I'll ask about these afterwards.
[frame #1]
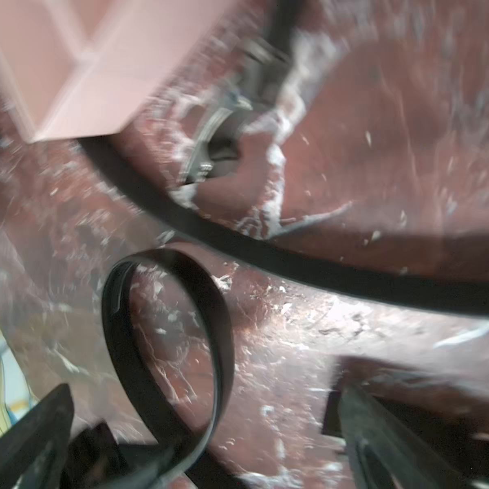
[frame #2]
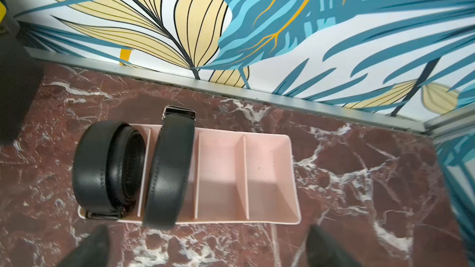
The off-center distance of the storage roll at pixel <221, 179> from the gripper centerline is 2.2 centimeters to the right.
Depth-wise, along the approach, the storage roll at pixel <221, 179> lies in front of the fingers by 21.8 centimeters.
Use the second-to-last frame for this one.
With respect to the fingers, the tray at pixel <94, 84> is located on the left.
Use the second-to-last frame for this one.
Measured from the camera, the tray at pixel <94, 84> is 15.1 centimeters away.
